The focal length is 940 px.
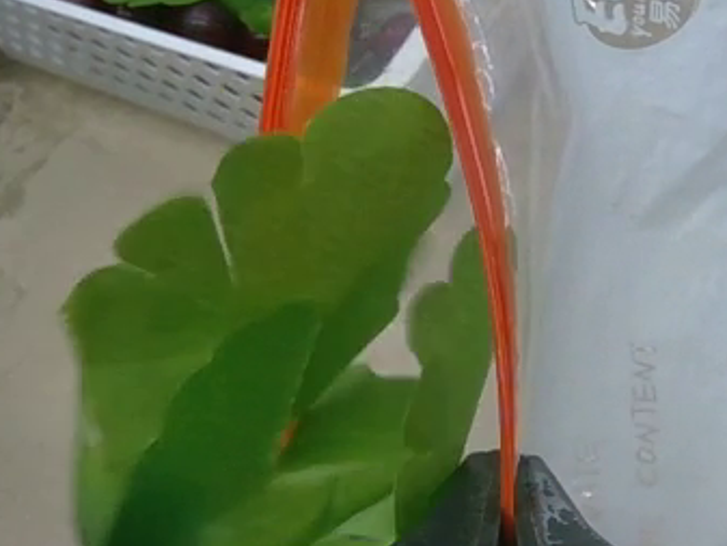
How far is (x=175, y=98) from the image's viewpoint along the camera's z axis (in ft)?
1.360

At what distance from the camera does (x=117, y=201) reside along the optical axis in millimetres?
438

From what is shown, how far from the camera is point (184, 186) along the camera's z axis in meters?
0.427

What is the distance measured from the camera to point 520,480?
0.407ft

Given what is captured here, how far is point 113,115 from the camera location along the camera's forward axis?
46.5cm

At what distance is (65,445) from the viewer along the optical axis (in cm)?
38.4

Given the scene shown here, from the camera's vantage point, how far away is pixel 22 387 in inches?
15.95
